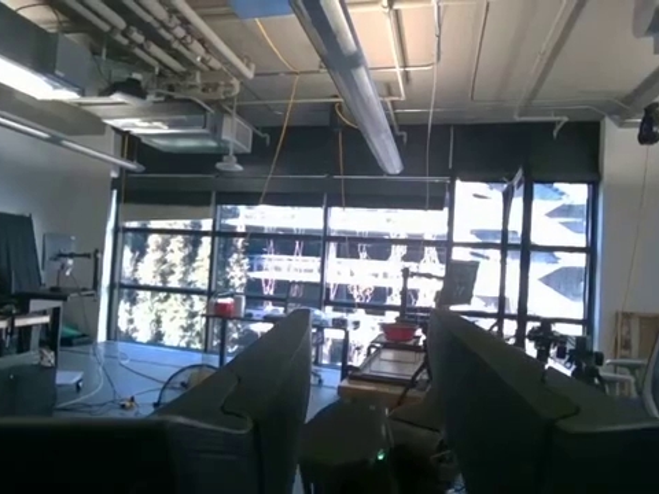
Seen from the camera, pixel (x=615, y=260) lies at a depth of 4.0 m.
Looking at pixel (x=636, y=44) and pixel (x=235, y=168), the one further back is pixel (x=235, y=168).
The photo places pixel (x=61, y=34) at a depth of 3.0 m.
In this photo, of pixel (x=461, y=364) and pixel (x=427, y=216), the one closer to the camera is pixel (x=461, y=364).
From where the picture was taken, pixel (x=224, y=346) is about 4.4 m away.
